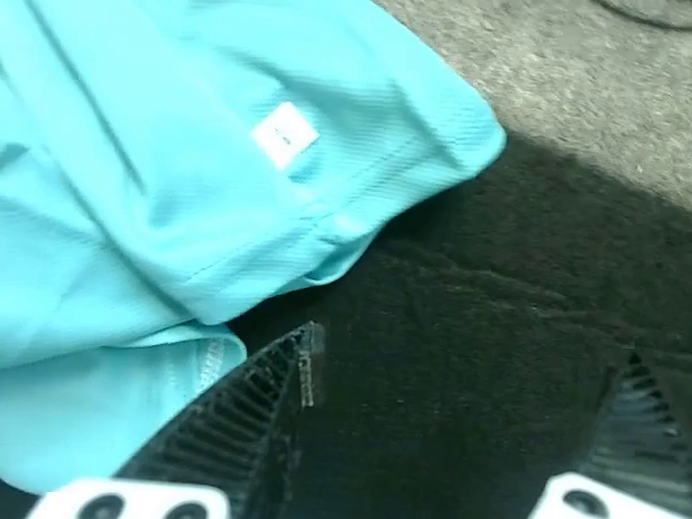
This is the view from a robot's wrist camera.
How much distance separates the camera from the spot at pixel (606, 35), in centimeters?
around 19.6 centimeters

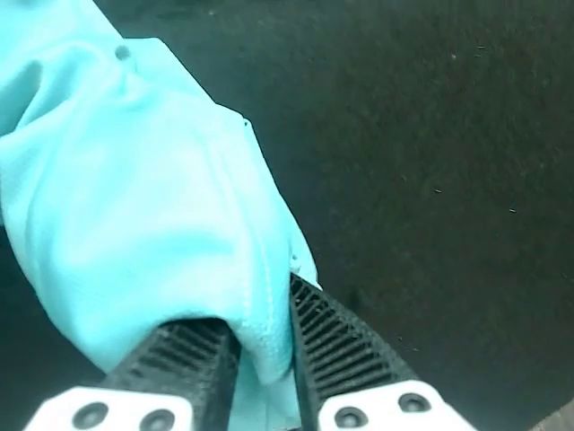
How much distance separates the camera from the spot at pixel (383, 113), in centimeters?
around 23.6 centimeters

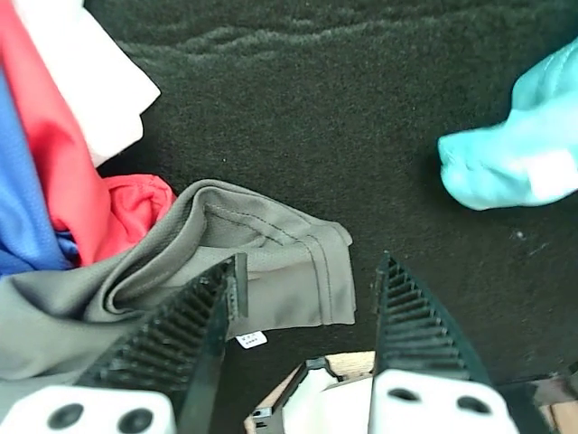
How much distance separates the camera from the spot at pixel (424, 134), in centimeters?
around 18.7 centimeters

